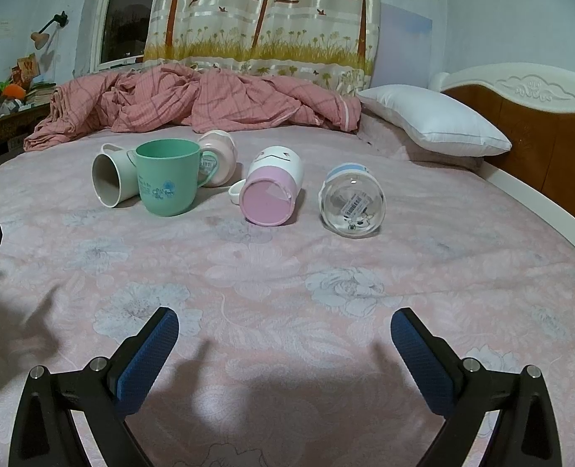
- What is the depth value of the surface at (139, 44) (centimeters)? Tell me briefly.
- In camera coordinates, the surface at (139, 44) has a depth of 105.1 cm.
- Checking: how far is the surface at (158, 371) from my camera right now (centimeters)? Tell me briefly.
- The estimated depth of the surface at (158, 371) from the camera is 8.0 cm.
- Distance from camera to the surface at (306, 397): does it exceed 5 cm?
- yes
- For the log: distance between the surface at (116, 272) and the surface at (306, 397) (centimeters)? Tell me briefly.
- The distance of the surface at (116, 272) from the surface at (306, 397) is about 18.5 cm.
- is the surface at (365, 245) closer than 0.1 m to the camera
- no
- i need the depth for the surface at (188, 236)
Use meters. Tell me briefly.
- From the viewpoint of this photo, the surface at (188, 236) is 0.258 m away.
